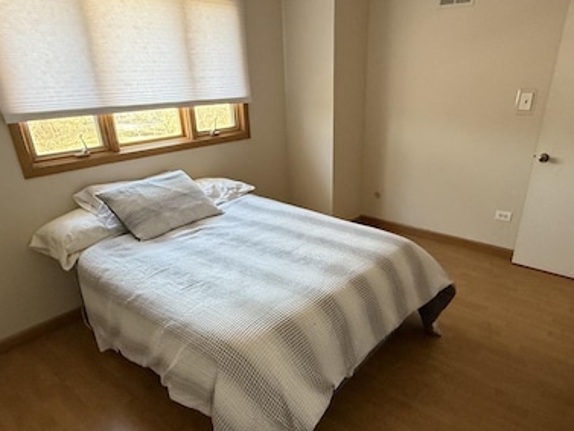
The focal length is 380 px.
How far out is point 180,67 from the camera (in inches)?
108

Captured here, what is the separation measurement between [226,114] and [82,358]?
207cm

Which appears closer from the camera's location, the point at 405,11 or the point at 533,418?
the point at 533,418

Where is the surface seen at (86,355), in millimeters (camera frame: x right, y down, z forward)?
(-1113, 792, 2142)

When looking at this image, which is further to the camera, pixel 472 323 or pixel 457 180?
pixel 457 180

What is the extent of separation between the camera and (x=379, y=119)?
138 inches

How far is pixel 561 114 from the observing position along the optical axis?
2.49 metres

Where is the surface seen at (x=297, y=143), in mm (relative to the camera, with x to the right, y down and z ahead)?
(114, -638, 3564)

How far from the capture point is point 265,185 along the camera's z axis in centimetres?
356

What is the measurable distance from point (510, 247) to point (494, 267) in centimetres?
27

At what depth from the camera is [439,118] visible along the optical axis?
3.16m

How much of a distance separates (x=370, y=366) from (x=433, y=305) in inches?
20.1

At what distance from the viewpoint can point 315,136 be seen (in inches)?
134

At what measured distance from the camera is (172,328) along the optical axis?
4.85 ft

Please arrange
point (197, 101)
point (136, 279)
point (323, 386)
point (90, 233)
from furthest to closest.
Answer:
point (197, 101)
point (90, 233)
point (136, 279)
point (323, 386)

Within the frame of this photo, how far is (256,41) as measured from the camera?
320cm

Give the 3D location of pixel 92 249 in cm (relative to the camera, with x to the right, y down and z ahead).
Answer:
(-103, 19, 209)

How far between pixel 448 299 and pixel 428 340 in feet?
0.87

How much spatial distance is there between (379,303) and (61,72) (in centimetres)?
209

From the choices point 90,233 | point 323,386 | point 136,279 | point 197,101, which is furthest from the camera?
point 197,101

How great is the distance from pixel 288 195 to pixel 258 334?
2.52m

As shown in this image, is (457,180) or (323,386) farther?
(457,180)

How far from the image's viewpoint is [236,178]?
3.30 m
